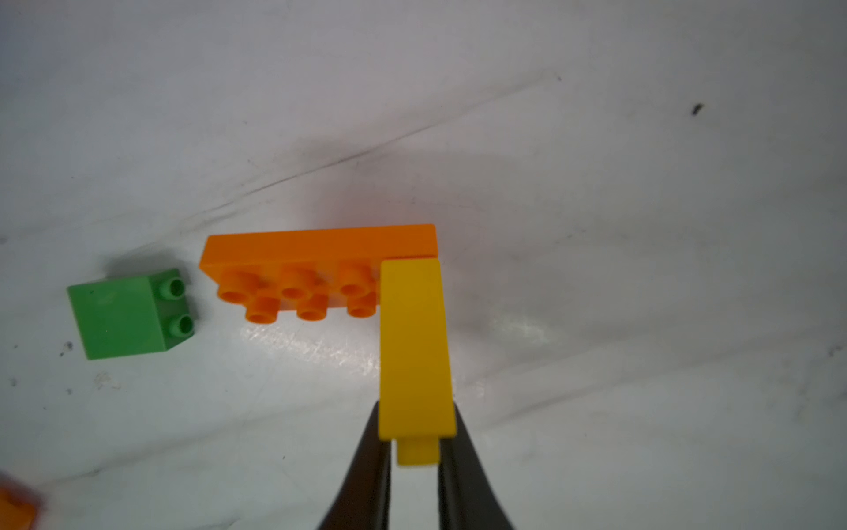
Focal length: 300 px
<question>Tell me how to nudge the arm so it's aiming right at the yellow brick at (416,389).</question>
<answer>The move is 0.0 cm right and 3.2 cm up.</answer>
<question>right shift needed to reach the orange plate at (307,271)?</question>
<answer>nope</answer>
<question>Depth reading at the yellow brick at (416,389)?</question>
<answer>I'd estimate 6.7 cm.</answer>
<question>Please report the distance between the lens and the orange plate at (307,271).</question>
<answer>Its depth is about 8.8 cm.</answer>
